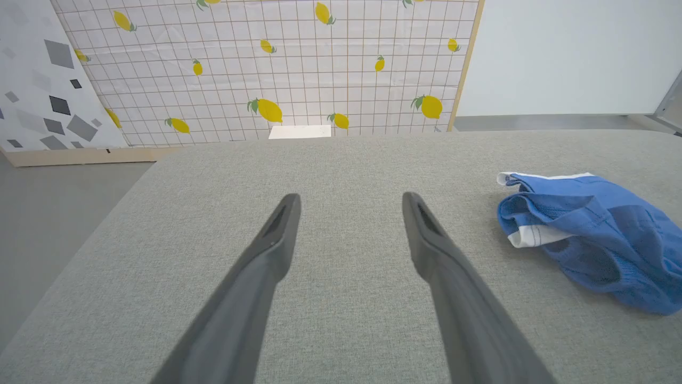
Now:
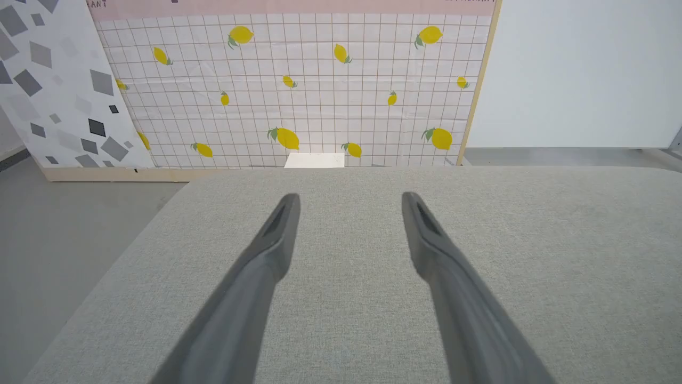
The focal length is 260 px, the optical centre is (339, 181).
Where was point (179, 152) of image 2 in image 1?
[153, 129]
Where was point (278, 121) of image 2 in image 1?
[258, 92]
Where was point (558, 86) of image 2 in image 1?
[549, 50]
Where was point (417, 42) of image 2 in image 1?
[406, 1]
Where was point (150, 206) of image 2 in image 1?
[126, 188]
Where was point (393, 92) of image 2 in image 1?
[380, 56]
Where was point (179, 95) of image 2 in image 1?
[147, 65]
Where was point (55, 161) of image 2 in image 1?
[19, 144]
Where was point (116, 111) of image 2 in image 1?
[79, 86]
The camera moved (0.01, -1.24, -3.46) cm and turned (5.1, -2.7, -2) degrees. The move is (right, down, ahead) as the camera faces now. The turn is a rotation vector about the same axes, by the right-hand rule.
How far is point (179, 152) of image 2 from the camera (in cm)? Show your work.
In image 1: (153, 129)
Lens distortion: small
With the camera's turn undone = (153, 129) rotated by (-5.1, 2.7, 2) degrees = (175, 148)
Parallax in x = 175 − 179 = -4 px, too small to triangulate
Depth ≈ 102.9 cm
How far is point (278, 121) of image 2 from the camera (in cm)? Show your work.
In image 1: (258, 92)
Lens distortion: small
With the camera's turn undone = (258, 92) rotated by (-5.1, 2.7, 2) degrees = (276, 116)
Parallax in y = 116 − 121 = -5 px, too small to triangulate
Depth ≈ 95.7 cm
